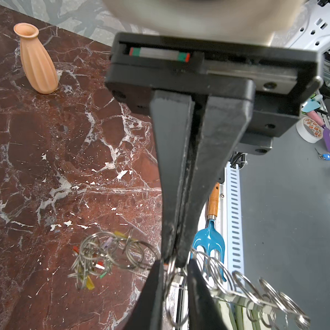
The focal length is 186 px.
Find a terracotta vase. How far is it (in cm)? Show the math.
Position in the image: (38, 57)
Endpoints: (21, 63), (47, 52)
Apparent span = √((47 - 21)² + (63 - 52)²) = 28 px
True span ≈ 5.7 cm
Distance = focal length × true span / apparent span = 186 × 5.7 / 28 = 37.9 cm
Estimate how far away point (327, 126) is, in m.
0.75
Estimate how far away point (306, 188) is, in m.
0.56
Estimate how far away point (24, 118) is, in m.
0.41
